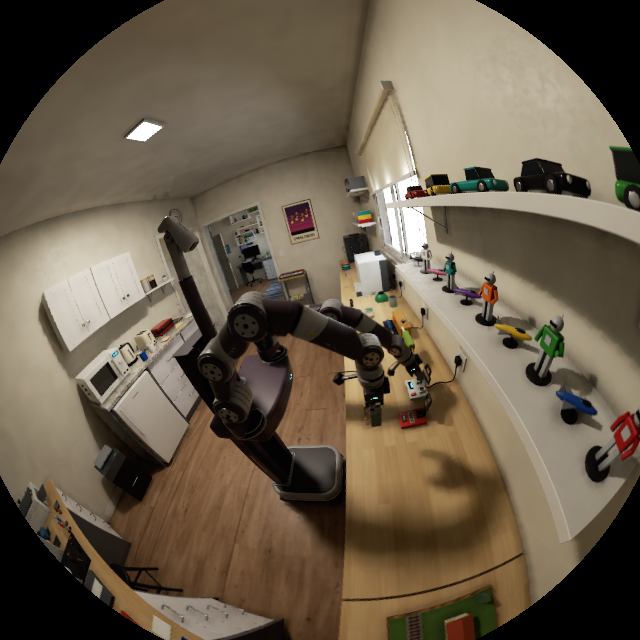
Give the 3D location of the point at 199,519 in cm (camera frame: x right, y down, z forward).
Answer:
(-95.2, 157.6, 96.7)

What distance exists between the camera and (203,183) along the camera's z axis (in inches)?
104.45

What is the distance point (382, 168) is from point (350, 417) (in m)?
1.668

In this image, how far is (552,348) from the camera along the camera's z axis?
19.4 centimetres

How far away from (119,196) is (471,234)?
3.290 meters

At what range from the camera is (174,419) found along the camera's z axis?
1.721 metres

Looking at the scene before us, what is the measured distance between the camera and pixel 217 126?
1214 millimetres

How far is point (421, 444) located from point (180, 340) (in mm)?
2530

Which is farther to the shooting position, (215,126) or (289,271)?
(289,271)

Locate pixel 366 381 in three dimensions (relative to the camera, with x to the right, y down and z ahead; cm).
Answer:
(11.4, 15.1, 50.2)

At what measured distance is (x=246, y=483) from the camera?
129.9cm

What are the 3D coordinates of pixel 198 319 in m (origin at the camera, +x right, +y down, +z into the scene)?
(-0.403, -0.002, 0.633)

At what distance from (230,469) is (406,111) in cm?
268.5

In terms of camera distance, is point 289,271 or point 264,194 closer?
point 264,194

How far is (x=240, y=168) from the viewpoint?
2645mm

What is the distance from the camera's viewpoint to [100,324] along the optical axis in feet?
4.314

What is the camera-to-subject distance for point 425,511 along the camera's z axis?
0.422 metres

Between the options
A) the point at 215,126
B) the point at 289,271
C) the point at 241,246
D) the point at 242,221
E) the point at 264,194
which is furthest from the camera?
the point at 241,246

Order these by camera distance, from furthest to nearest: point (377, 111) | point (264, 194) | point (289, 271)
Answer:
point (289, 271) > point (264, 194) > point (377, 111)

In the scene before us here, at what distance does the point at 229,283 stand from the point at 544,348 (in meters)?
8.090

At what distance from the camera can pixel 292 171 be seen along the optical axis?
2920 millimetres

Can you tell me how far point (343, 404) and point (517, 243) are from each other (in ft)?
6.093

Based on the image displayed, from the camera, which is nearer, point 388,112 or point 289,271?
point 388,112
